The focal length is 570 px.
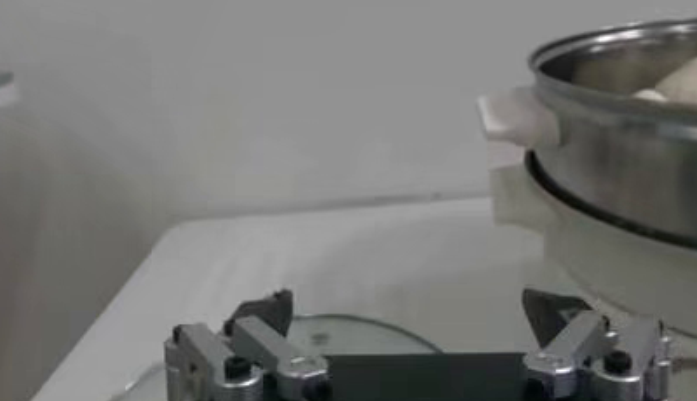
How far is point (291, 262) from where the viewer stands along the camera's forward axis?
619 mm

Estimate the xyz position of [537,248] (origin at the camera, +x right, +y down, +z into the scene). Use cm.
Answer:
(19.4, 4.9, 58.2)

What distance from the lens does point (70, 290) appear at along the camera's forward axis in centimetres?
82.2

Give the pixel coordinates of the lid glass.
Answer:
[338,337]

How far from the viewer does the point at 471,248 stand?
600mm

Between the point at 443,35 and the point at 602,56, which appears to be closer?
the point at 602,56

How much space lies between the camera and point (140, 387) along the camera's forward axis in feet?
1.534

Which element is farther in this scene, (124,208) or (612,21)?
(124,208)

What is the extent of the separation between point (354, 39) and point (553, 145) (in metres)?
0.368

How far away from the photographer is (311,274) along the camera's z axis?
0.592m

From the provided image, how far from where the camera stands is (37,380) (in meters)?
0.892

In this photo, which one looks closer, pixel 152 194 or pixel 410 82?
pixel 410 82

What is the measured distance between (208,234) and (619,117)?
531 mm

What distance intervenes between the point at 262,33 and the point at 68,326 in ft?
1.683

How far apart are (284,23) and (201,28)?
9.8 cm

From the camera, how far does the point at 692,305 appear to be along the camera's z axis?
0.282 meters

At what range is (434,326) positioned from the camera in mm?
490

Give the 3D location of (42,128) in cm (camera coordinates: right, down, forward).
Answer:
(-38.0, -9.1, 72.7)
